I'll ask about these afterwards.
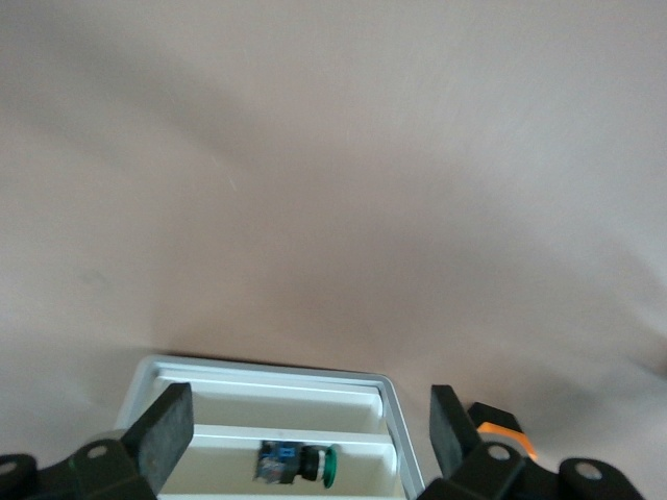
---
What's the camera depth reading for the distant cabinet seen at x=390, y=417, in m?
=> 0.445 meters
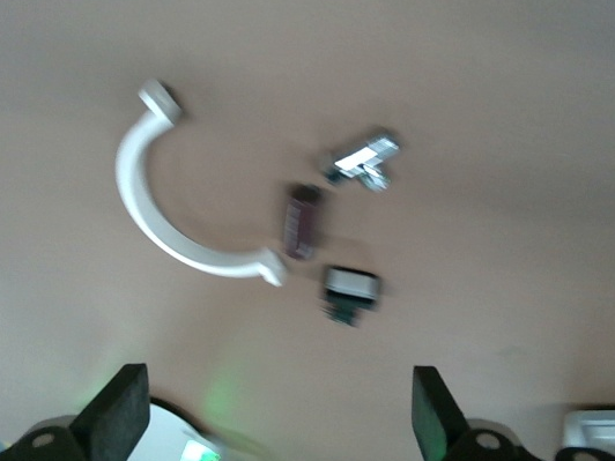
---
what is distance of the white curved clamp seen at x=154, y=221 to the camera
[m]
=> 0.413 meters
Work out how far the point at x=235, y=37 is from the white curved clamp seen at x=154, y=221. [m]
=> 0.184 meters
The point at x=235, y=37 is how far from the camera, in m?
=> 0.317 meters
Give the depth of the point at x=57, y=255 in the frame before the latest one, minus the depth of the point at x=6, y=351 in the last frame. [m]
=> -0.226 meters
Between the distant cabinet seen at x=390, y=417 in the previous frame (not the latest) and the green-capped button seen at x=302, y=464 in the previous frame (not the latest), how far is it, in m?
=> 0.109 meters
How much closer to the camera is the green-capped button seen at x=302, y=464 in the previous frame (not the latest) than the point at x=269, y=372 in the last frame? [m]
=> 0.144 meters
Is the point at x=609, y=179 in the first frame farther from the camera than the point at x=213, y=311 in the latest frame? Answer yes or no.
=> No
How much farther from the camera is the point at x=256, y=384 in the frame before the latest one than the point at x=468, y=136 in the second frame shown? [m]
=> 0.118 meters
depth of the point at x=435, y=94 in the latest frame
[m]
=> 0.317 meters
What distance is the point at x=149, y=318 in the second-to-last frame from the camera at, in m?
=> 0.422 meters
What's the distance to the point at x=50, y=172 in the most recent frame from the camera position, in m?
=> 0.415 meters
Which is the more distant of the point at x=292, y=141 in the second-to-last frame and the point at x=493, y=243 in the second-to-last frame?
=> The point at x=493, y=243 in the second-to-last frame
